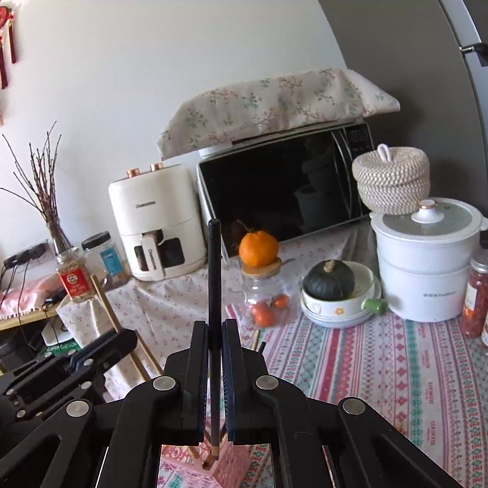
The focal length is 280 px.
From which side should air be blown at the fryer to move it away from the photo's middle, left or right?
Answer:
right
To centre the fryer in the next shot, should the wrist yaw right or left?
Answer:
left
